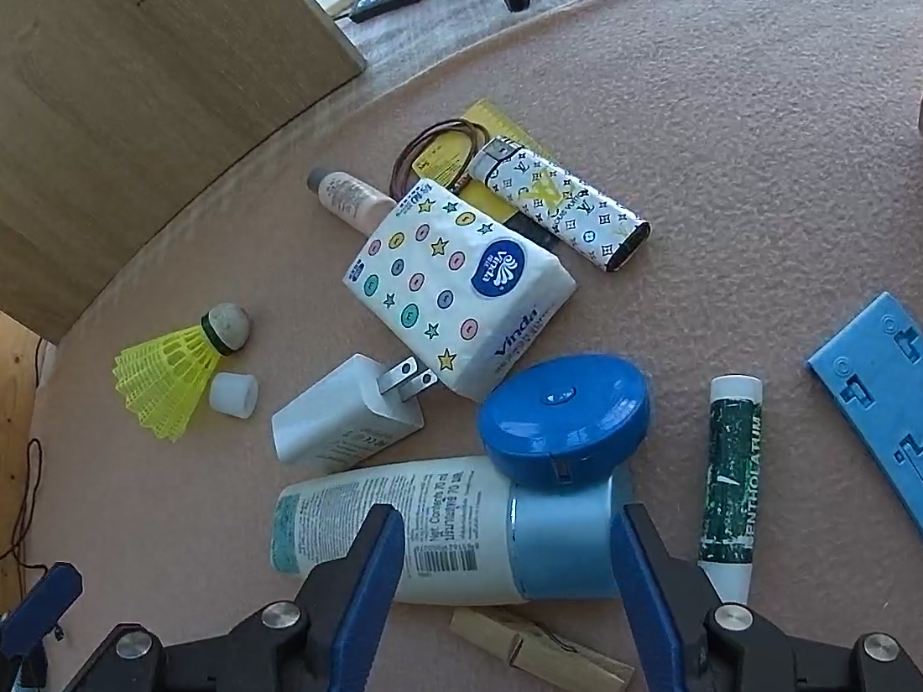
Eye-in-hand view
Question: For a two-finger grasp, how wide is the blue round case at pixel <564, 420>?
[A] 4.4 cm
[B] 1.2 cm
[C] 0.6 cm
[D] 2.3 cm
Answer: A

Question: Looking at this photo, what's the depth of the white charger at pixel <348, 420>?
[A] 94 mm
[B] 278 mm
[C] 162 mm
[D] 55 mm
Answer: C

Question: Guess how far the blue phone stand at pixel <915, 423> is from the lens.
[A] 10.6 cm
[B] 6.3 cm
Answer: A

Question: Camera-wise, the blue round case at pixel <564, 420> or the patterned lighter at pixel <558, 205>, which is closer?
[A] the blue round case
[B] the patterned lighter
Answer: A

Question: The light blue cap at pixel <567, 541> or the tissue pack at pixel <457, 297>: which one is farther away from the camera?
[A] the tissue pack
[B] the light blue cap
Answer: A

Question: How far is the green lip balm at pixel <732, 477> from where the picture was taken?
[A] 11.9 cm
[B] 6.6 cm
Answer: A

